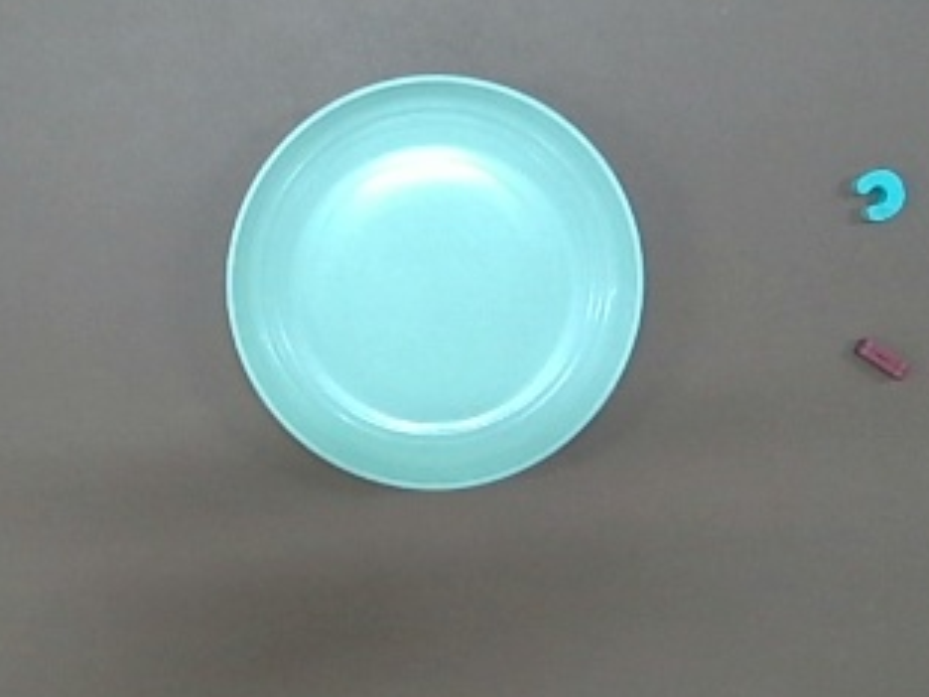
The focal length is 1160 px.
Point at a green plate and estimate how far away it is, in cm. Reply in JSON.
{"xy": [436, 266], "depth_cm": 56.5}
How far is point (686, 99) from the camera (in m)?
0.562
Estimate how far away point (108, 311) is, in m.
0.574
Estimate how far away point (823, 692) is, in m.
0.597
